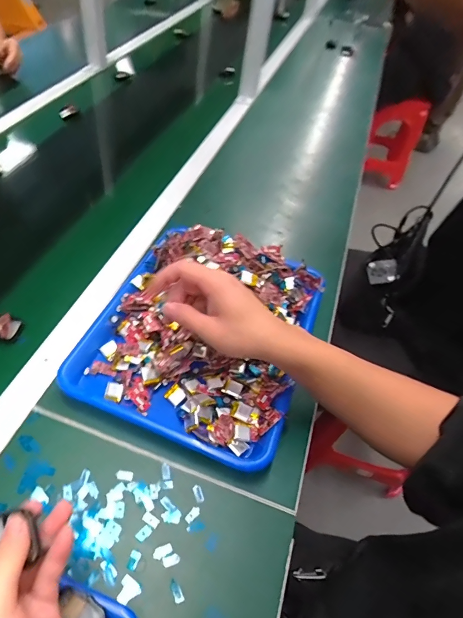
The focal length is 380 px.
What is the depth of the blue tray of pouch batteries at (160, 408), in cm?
48.7
